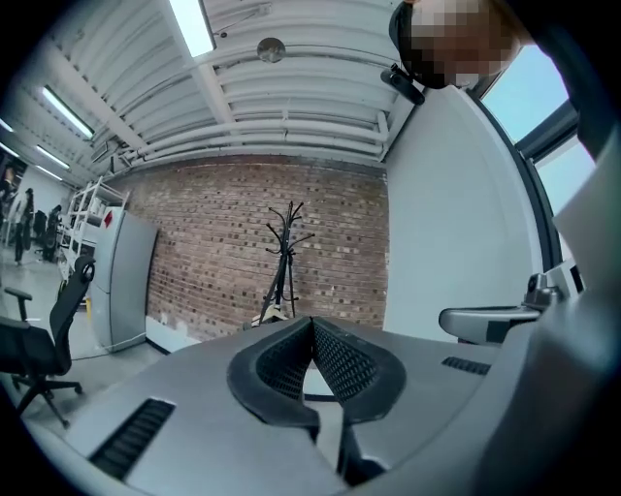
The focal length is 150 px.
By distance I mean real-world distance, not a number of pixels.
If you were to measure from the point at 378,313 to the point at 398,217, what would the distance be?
934 mm

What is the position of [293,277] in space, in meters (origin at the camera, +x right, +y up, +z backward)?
(-0.149, -0.278, -1.280)

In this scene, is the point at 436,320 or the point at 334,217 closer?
the point at 436,320

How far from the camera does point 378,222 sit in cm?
140.8

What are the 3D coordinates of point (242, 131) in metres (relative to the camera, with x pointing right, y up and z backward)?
(-0.751, 1.276, -1.285)

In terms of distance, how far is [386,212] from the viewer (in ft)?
4.71

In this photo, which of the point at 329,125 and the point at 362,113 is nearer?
the point at 329,125

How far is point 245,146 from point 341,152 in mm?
1078

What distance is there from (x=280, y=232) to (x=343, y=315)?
0.96m

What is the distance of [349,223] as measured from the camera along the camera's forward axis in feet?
4.58

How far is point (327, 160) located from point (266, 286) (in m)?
1.52

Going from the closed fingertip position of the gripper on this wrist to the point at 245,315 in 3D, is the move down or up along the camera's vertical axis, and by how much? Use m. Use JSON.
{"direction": "down", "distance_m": 0.577}

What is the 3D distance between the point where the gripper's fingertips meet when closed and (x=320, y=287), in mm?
1203

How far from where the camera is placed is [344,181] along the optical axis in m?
1.50

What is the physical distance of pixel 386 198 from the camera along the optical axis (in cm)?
147.1

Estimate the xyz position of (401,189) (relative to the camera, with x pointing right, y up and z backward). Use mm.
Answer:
(897, 565, -1258)

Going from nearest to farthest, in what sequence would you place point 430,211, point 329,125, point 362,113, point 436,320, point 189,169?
point 436,320, point 430,211, point 329,125, point 362,113, point 189,169

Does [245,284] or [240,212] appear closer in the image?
[245,284]

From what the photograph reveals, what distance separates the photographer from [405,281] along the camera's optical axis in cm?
106.8

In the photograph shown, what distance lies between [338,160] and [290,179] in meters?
0.62

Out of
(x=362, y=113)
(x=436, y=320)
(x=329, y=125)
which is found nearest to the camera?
(x=436, y=320)

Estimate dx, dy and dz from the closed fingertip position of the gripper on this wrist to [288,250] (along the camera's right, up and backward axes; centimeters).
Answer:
(-15.8, 2.6, -90.1)

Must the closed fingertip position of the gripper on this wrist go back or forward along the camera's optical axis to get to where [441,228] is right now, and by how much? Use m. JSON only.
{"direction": "forward", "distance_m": 0.663}

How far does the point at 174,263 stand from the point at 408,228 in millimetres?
2367

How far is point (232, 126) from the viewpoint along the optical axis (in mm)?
1111

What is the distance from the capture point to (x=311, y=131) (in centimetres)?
124.7

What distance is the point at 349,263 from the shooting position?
131.7 centimetres
